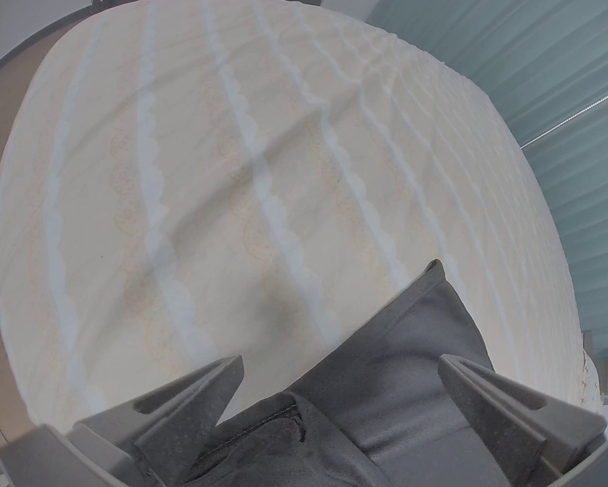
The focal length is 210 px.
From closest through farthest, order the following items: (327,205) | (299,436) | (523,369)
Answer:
(299,436), (327,205), (523,369)

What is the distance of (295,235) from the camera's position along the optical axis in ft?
0.486

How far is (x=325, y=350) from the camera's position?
13.0cm

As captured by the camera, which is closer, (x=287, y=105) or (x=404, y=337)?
(x=404, y=337)

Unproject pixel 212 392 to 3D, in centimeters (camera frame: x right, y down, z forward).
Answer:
(-3.7, 5.5, 6.8)

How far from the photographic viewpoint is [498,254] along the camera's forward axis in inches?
9.40

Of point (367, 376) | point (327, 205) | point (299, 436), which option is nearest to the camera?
point (299, 436)

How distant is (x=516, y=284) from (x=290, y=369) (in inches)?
14.92

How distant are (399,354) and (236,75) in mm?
285

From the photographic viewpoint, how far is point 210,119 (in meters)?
0.153

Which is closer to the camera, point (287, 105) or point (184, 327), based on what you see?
point (184, 327)

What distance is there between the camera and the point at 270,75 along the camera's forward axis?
191 millimetres

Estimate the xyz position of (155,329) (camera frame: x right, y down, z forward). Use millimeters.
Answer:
(-86, 46, 104)

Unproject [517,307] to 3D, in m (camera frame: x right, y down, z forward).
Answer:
(0.336, 0.099, 0.225)

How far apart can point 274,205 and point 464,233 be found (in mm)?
229

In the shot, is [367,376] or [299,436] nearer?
[299,436]

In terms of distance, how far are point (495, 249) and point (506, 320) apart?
0.355 ft

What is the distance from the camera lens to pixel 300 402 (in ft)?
0.359

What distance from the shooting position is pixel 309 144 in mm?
175

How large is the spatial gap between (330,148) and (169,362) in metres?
0.197

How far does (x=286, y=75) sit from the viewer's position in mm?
200

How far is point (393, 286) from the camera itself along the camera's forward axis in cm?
16.1

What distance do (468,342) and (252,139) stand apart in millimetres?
263
